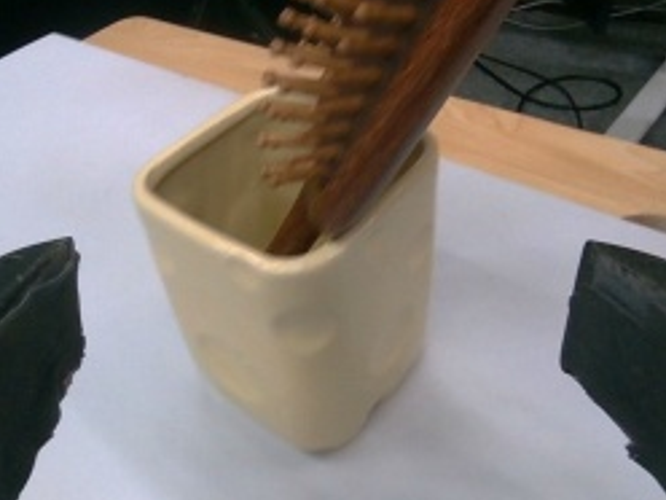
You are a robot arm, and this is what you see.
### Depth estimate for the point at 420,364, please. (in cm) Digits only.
26.1

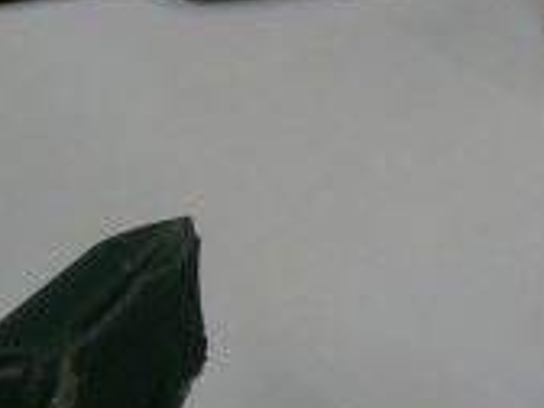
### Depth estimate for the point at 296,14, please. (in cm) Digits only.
33.8

